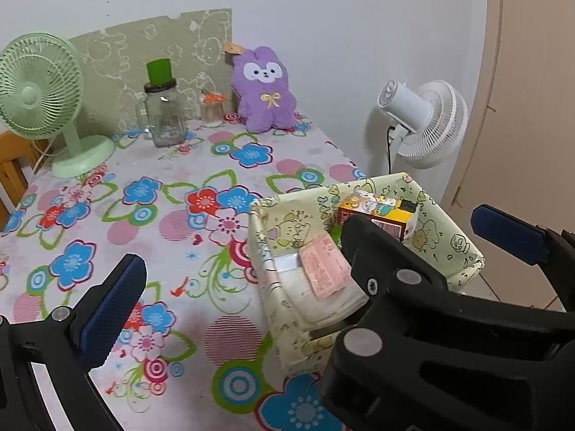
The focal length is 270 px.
- Could a parallel gripper set to 0.3 m close around the purple plush toy?
- Yes
- How far does the pale yellow cartoon-printed storage box lie from the point of view of this shot? Round it.
- About 0.27 m
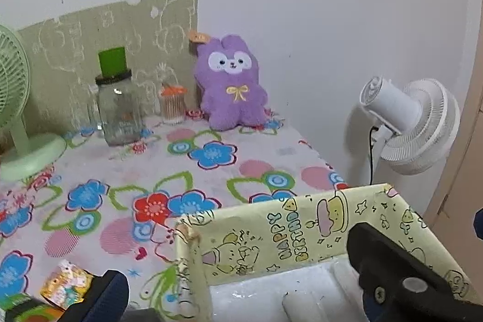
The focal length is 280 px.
- Could a parallel gripper set to 0.06 m close around the purple plush bunny?
- No
- How far does the purple plush bunny lie from the point of view of this shot? Round it.
- About 0.53 m
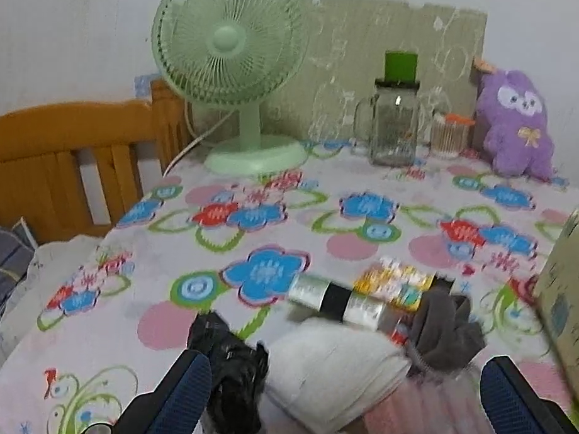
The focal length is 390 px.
- Could a parallel gripper set to 0.2 m close around the white cloth seen at (330, 371)?
- Yes
- How far does the wooden headboard lie from the point of view of this shot? Round it.
- About 0.67 m
